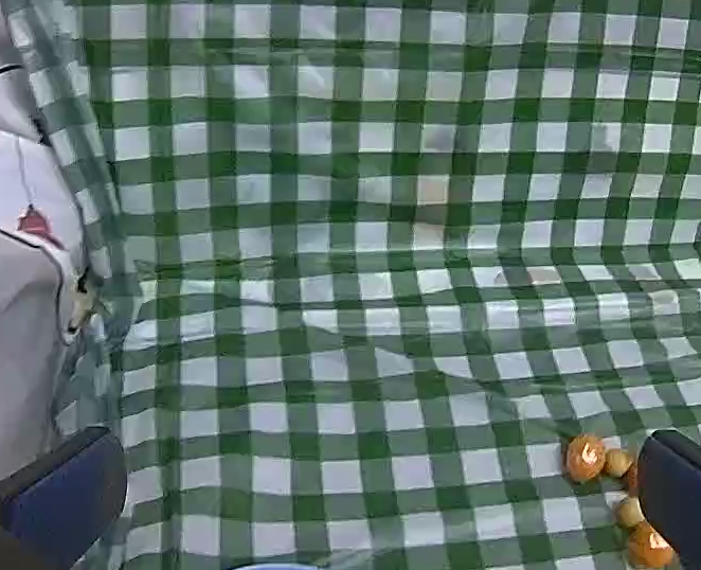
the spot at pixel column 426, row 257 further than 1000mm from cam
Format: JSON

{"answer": false}

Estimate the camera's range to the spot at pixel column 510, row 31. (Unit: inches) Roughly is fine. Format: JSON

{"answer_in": 28}

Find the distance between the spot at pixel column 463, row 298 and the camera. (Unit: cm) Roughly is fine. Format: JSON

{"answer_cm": 81}

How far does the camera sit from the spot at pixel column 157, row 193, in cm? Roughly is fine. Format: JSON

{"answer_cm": 76}

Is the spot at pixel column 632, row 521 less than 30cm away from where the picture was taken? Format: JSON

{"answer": false}

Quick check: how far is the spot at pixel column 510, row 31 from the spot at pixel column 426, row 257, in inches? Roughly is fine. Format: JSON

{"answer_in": 10}

